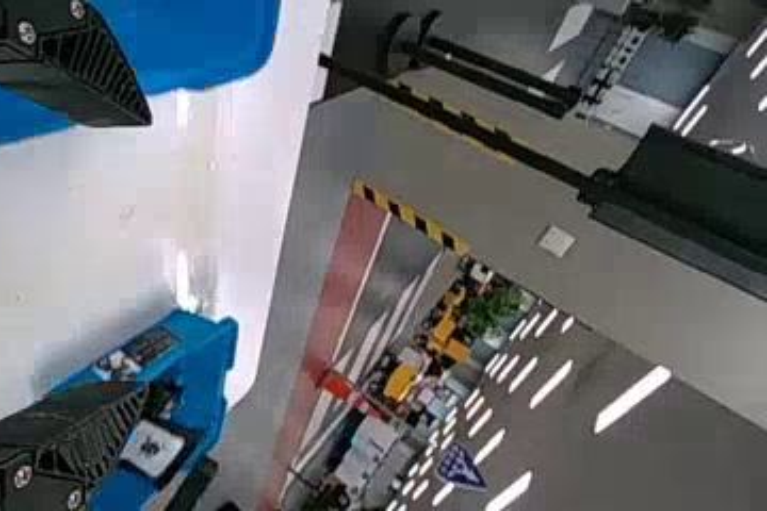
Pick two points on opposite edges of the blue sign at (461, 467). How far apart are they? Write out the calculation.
Physical size ≈ 37.4 cm
Opposite edges: (443, 458), (481, 477)
Size in pixels = sqrt((481 - 443)^2 + (477 - 458)^2) = 42 px
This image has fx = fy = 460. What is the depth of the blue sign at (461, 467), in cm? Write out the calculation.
Depth = focal length * physical size / size in pixels = 460 * 37.4 / 42 = 409.6 cm
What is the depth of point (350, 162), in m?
2.684
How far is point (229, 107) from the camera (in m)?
0.462
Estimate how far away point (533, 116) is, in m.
2.484
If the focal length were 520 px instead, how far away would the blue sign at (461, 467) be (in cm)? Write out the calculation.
Depth = focal length * physical size / size in pixels = 520 * 37.4 / 42 = 463.0 cm
